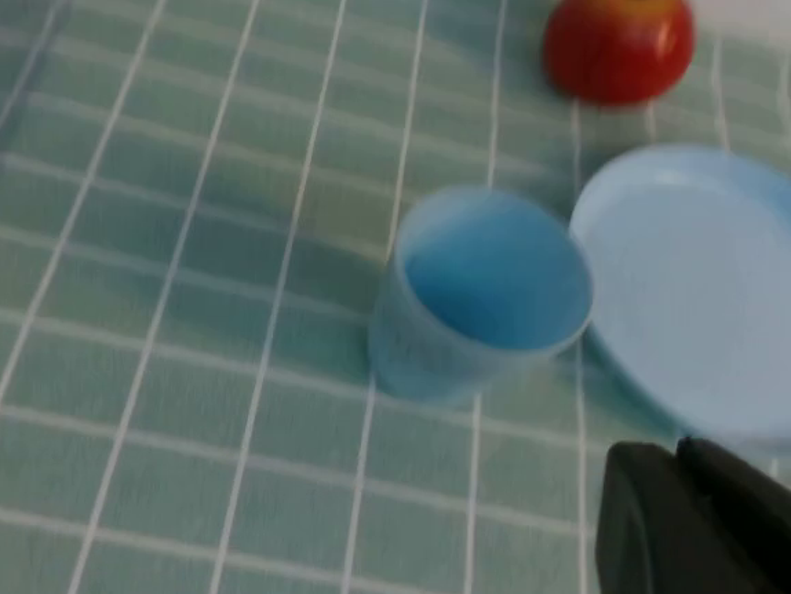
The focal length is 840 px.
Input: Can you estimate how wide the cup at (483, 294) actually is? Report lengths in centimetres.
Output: Something like 9.5 centimetres.
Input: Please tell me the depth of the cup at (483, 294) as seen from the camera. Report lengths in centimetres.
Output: Somewhere near 37.7 centimetres.
